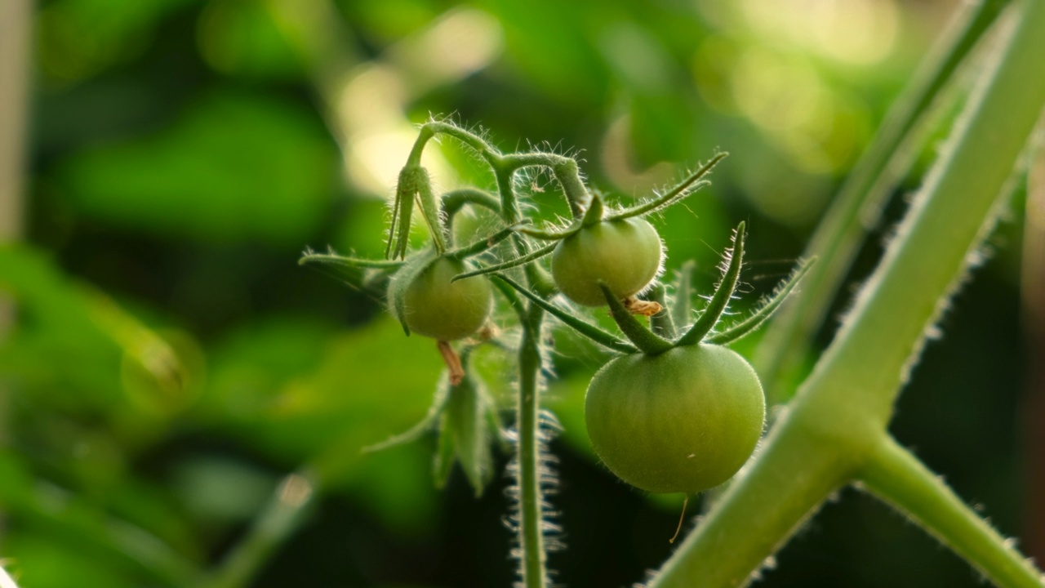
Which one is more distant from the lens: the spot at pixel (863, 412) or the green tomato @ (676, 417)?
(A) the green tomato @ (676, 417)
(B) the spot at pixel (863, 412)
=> (B)
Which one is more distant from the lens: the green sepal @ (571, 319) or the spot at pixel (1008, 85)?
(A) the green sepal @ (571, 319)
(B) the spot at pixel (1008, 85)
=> (B)
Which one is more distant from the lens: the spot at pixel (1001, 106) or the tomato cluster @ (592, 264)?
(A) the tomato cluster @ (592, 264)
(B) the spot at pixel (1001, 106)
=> (B)
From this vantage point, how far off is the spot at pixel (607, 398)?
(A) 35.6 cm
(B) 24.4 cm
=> (B)
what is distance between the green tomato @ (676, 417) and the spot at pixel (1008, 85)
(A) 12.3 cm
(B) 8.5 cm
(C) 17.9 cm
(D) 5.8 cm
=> (A)
